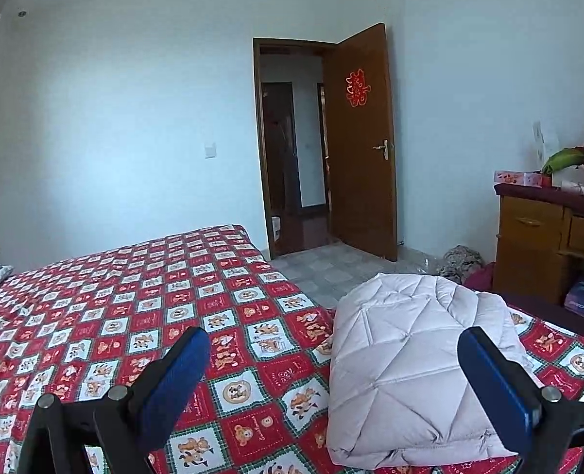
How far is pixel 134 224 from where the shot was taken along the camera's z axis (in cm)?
216.2

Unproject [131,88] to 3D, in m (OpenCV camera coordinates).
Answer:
(-1.333, -1.174, 1.938)

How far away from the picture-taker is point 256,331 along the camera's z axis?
59.3 cm

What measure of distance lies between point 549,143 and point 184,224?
2.48 meters

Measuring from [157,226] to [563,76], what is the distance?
2834 millimetres

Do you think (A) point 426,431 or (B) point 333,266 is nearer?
(A) point 426,431

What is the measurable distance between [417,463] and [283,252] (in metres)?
2.61

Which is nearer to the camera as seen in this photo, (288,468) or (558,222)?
(288,468)

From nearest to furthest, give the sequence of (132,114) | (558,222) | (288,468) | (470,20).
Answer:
(288,468)
(558,222)
(470,20)
(132,114)

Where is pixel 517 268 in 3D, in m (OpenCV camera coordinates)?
(0.849, 0.120, 0.893)

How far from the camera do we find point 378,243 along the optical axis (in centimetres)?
245.1

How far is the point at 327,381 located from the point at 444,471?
23.0 centimetres

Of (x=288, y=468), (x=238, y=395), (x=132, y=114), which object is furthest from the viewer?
(x=132, y=114)

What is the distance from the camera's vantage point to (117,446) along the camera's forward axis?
0.05 metres

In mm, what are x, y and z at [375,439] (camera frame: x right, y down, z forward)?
(73, 195, 230)

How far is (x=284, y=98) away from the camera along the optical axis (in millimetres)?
3944

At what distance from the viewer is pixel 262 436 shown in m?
0.34

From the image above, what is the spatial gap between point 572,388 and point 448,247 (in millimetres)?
1745

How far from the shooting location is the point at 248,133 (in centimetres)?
239.8

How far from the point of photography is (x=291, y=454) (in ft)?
1.00

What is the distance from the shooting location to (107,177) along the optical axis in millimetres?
2003

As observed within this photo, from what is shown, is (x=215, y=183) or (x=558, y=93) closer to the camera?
(x=558, y=93)

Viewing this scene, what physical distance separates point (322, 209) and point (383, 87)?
2.55 metres
